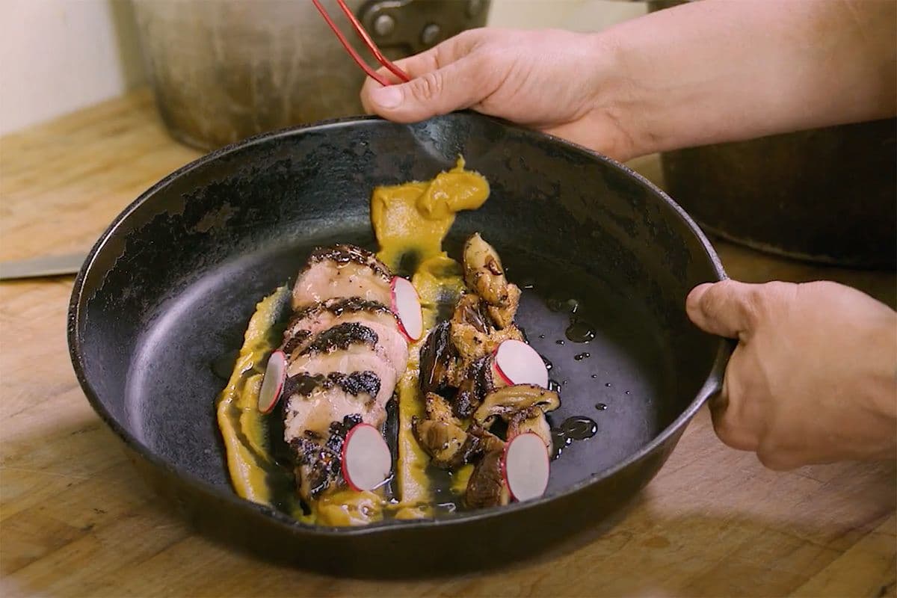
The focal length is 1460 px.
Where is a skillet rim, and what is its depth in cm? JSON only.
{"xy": [380, 527], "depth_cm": 55.7}
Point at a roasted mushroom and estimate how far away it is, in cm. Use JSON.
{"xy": [515, 401], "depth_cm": 67.0}
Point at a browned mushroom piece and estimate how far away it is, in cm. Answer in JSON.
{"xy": [489, 281], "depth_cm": 73.4}
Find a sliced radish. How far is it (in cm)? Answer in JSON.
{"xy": [365, 458], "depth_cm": 64.0}
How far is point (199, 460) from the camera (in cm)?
65.8
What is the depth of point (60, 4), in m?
0.967
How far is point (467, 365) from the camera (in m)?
0.689
